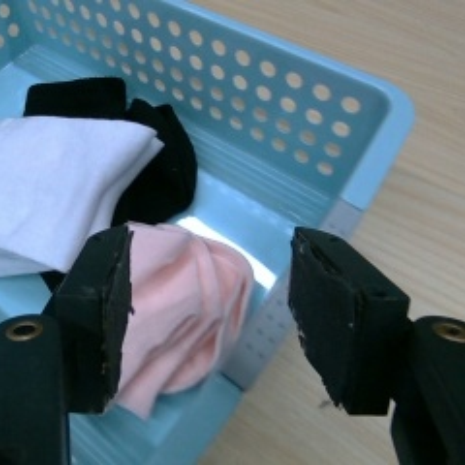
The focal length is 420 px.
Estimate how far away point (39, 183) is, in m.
0.223
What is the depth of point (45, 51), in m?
0.328
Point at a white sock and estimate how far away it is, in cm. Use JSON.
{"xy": [16, 194], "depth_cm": 22.5}
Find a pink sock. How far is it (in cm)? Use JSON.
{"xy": [190, 299], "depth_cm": 20.1}
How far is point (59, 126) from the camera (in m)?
0.230
